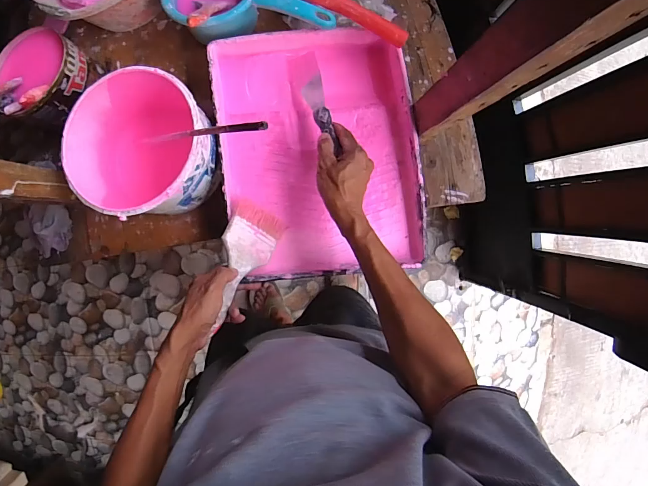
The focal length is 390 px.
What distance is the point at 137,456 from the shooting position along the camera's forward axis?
0.319m

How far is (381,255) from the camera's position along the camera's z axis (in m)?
0.424

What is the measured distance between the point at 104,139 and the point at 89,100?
9.5cm

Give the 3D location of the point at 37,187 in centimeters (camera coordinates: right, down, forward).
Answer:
(-37.2, -8.2, 40.2)

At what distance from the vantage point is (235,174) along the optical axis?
1.754 feet

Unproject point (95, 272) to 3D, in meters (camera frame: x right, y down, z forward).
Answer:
(-0.852, 0.104, 1.262)

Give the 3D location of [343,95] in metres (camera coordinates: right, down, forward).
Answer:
(0.035, -0.221, 0.554)

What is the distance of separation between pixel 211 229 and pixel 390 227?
275 millimetres

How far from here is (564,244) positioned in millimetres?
1542

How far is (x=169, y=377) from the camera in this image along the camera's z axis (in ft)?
1.230

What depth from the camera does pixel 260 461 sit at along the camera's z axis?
0.257 m

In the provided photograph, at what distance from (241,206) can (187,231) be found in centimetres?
13.6

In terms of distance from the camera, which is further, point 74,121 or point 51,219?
point 51,219

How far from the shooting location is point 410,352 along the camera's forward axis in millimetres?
375

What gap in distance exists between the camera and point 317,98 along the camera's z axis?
1.666 ft

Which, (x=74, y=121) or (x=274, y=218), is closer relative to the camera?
(x=74, y=121)

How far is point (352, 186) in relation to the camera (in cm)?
45.1

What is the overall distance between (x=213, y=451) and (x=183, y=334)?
0.514 ft

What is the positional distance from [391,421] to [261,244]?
289 millimetres

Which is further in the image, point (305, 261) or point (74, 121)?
point (305, 261)

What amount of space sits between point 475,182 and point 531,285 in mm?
502
